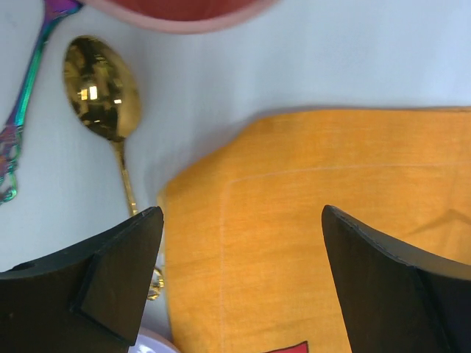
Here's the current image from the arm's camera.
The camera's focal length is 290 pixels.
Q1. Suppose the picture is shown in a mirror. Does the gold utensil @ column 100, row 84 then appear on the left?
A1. No

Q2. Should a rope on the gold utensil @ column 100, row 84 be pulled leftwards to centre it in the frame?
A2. No

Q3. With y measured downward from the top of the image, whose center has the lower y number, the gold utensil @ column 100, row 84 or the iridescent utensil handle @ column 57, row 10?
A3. The iridescent utensil handle

